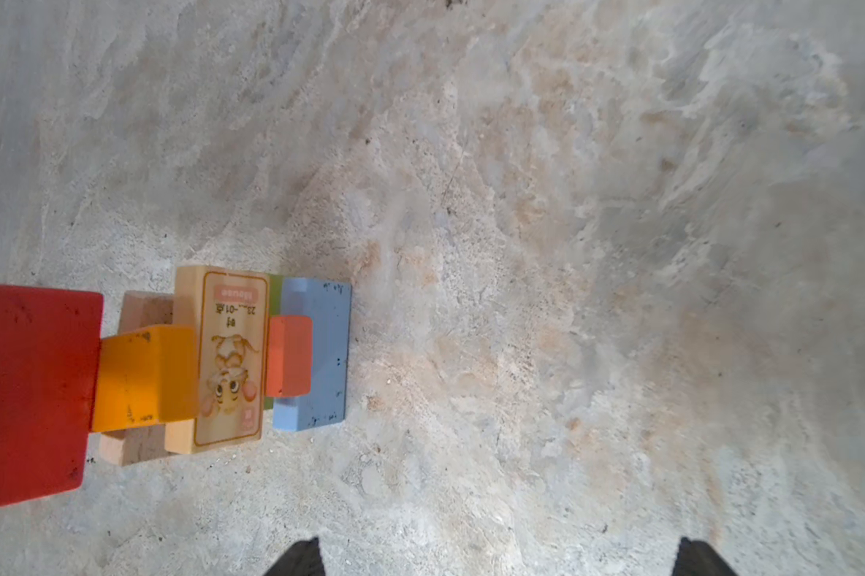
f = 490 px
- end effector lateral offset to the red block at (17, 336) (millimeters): left by 136
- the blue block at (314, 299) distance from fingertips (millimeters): 147
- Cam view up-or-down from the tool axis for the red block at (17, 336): up
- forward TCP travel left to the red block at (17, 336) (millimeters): 62
